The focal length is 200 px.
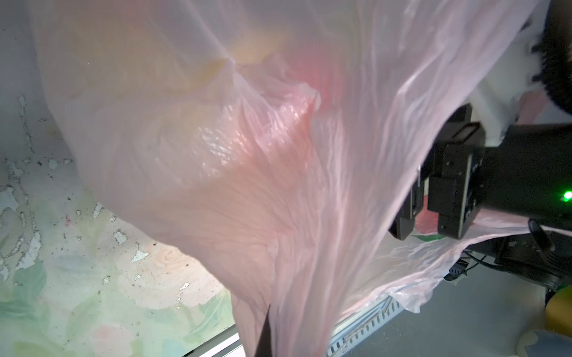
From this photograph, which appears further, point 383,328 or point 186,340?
point 383,328

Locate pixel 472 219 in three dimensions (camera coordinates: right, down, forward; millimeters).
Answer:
(127, 18, 132)

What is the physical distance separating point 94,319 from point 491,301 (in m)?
0.700

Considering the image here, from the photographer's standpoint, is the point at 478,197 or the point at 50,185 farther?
the point at 50,185

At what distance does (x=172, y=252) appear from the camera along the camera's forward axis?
0.213m

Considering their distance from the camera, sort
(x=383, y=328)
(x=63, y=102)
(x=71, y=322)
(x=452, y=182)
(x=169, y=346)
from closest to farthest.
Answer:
(x=452, y=182), (x=63, y=102), (x=71, y=322), (x=169, y=346), (x=383, y=328)

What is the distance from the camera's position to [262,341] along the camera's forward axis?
2.72 inches

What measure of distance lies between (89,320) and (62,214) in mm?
102

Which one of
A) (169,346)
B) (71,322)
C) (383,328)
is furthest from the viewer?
(383,328)

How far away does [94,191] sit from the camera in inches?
7.22

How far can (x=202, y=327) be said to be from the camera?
23.5cm

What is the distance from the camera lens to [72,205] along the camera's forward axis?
180 mm

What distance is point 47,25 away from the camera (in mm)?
155

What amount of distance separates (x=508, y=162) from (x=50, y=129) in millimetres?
339

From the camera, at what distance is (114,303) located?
202 millimetres

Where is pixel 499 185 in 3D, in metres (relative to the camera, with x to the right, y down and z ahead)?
(0.137, -0.003, 0.125)

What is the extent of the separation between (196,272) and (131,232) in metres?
0.076

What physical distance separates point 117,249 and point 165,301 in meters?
0.072

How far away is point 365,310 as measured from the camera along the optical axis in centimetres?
31.3

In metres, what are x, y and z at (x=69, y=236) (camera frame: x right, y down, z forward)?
(-0.192, 0.040, 0.183)

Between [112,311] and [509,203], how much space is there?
1.104 feet

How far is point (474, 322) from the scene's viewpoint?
42.4 centimetres

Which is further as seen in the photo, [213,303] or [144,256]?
[213,303]
